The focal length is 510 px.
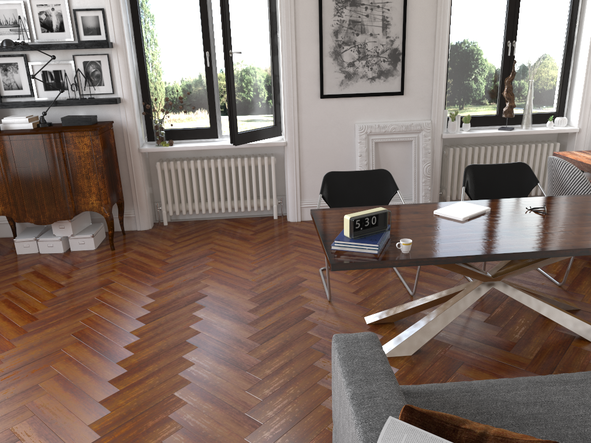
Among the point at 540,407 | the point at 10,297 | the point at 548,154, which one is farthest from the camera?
the point at 548,154

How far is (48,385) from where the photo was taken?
300 centimetres

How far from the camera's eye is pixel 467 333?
339 centimetres

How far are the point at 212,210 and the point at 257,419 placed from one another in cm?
352

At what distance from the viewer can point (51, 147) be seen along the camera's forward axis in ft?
15.2

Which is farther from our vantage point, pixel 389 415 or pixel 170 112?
pixel 170 112

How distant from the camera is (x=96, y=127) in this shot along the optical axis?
4713 mm

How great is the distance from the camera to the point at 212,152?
584cm

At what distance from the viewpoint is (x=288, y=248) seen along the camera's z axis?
4.99 m

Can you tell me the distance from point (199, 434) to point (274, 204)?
11.6 feet

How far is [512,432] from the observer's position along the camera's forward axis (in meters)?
1.53

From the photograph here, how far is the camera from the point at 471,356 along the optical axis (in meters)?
3.14

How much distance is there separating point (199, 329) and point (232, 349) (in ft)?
1.22

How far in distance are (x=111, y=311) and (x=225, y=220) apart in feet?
7.43

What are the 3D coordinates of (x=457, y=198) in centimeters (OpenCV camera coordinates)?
(191, -41, 603)

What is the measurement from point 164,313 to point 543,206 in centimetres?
277

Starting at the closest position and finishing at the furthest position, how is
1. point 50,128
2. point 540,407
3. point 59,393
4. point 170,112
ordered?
point 540,407 < point 59,393 < point 50,128 < point 170,112

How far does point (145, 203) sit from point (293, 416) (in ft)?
11.7

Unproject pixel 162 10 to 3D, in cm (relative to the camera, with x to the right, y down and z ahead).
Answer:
(-136, -227, 523)

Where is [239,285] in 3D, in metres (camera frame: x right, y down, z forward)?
(-0.46, 0.43, 4.22)

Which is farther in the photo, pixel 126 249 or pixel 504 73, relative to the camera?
pixel 504 73

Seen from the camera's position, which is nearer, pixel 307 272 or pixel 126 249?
pixel 307 272

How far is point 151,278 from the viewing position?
174 inches
